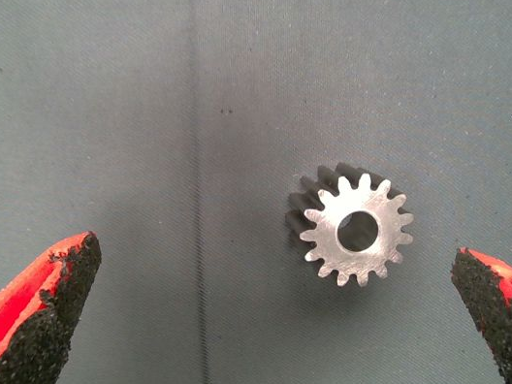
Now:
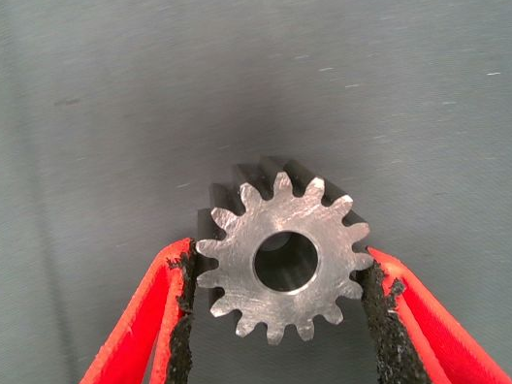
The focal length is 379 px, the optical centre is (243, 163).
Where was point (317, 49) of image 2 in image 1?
[396, 90]
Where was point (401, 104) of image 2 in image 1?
[449, 131]
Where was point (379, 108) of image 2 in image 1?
[433, 133]
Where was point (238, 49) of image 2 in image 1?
[343, 86]
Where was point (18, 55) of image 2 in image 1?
[199, 78]
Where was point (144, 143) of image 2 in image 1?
[273, 143]
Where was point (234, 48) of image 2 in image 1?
[340, 85]
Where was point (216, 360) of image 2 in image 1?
[301, 301]
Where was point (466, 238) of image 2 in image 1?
[485, 230]
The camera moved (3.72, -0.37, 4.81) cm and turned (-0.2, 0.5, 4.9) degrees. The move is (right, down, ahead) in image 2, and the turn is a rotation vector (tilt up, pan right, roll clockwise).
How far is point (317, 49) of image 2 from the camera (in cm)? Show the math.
Same point in image 1: (396, 90)
Lens distortion: small
Without the rotation = (396, 90) rotated by (0.2, -0.5, -4.9) degrees = (385, 76)
Disparity in x = 385 - 317 = 68 px
Pixels from centre = 385 - 243 = 142 px
Depth = (focal length * move right - pixels from centre * move ahead) / disparity = (379 * 3.72 - 142 * 4.81) / 68 = (1409.88 - 683.02) / 68 = 726.86 / 68 = 10.7 cm
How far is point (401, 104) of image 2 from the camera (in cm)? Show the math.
Same point in image 1: (449, 131)
Lens distortion: small
Without the rotation = (449, 131) rotated by (0.2, -0.5, -4.9) degrees = (441, 113)
Disparity in x = 441 - 401 = 40 px
Pixels from centre = 441 - 243 = 198 px
Depth = (focal length * move right - pixels from centre * move ahead) / disparity = (379 * 3.72 - 198 * 4.81) / 40 = (1409.88 - 952.38) / 40 = 457.5 / 40 = 11.4 cm
